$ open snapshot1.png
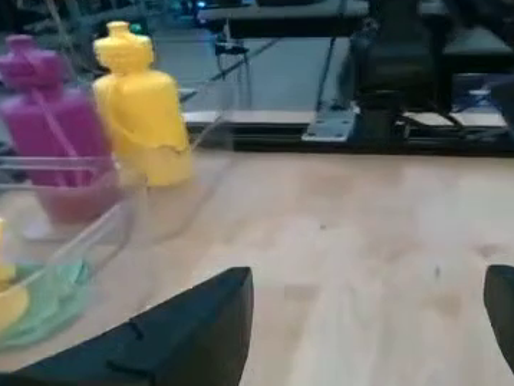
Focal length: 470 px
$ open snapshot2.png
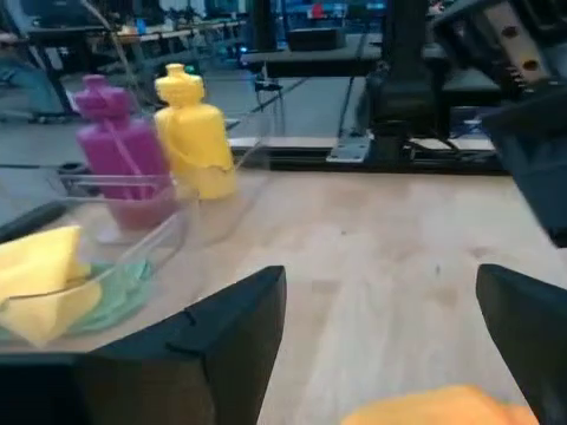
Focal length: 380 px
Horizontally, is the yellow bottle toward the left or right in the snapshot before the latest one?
left
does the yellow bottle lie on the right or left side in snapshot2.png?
left
